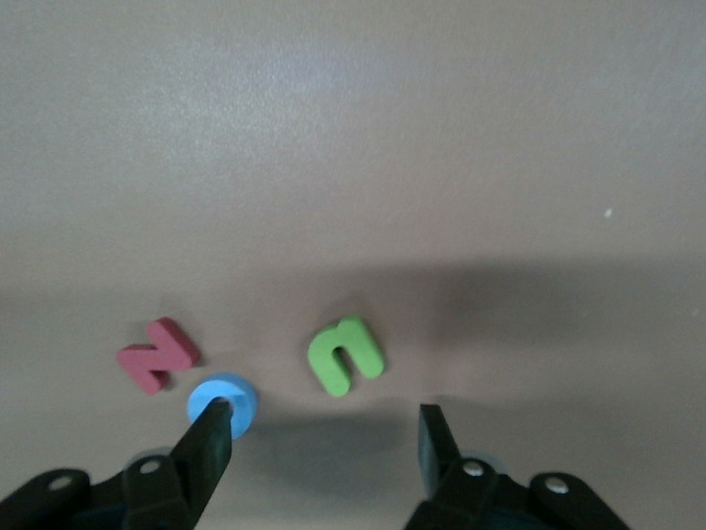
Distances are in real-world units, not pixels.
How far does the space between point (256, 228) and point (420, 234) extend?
0.061m

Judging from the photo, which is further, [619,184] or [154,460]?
[619,184]

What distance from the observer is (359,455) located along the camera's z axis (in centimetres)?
17.0

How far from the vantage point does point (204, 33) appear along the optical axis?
0.492ft

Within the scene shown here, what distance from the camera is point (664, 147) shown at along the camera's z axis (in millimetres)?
147

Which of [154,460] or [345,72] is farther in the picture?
[345,72]

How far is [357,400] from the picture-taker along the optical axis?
16.6 cm

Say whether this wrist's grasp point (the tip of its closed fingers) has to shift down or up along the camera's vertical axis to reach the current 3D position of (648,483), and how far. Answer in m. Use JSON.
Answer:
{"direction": "down", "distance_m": 0.024}

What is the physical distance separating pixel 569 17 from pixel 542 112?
0.104 feet

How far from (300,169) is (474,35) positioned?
0.248ft

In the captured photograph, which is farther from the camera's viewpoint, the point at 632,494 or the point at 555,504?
the point at 632,494

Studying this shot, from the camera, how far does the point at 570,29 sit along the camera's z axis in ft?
0.470

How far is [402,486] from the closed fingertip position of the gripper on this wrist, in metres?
0.041

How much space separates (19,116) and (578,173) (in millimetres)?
205

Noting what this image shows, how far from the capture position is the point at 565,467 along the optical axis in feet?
0.546

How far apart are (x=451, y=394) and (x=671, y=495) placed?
95 mm

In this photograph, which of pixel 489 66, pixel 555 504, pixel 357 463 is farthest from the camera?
pixel 357 463

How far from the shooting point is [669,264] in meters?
0.152

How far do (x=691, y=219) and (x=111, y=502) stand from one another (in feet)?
0.655

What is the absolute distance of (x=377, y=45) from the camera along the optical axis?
14.7 centimetres

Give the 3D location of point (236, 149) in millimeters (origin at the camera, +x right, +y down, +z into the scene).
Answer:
(-43, -43, 155)

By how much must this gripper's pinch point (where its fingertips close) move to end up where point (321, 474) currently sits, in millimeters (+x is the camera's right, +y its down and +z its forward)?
(-3, 24, 8)

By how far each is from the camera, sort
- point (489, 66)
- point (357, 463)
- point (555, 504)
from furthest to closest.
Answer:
point (357, 463) > point (489, 66) > point (555, 504)

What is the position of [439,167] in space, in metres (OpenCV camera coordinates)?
(0.030, -0.035, 0.152)

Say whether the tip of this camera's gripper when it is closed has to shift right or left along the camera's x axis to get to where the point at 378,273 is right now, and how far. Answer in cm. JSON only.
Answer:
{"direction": "right", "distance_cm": 1.9}

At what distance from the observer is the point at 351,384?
0.163 m

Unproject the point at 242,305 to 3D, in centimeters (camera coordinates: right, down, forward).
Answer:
(-4.3, 1.5, 16.3)
